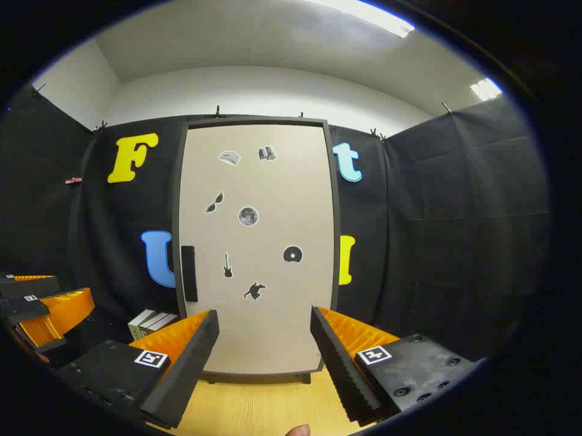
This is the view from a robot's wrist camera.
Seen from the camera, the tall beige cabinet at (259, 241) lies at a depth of 41.7 centimeters.
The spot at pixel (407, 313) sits 89.7 centimeters from the camera.
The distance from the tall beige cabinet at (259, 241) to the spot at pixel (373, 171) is 106.3 centimeters.
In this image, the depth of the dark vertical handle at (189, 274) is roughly 36.0 centimeters.
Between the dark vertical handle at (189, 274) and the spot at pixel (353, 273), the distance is 95.9 centimeters.
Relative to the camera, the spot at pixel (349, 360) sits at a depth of 6.8 centimeters.
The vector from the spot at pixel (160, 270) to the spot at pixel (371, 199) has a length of 127.0 centimeters.
